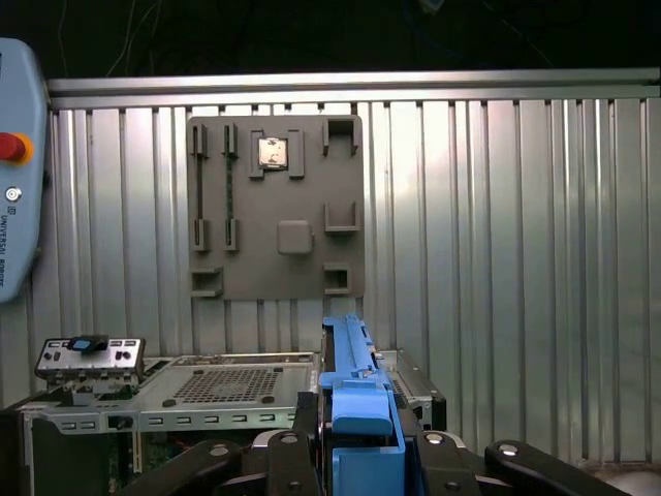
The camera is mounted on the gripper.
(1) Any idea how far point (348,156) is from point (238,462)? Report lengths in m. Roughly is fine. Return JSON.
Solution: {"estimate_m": 0.42}
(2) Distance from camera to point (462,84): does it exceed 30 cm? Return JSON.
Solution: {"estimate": true}
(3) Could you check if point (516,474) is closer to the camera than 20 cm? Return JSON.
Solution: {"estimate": true}
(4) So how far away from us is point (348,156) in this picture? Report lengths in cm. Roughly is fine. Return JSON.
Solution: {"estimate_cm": 49}
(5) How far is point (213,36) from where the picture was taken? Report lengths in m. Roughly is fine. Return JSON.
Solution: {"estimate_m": 1.32}
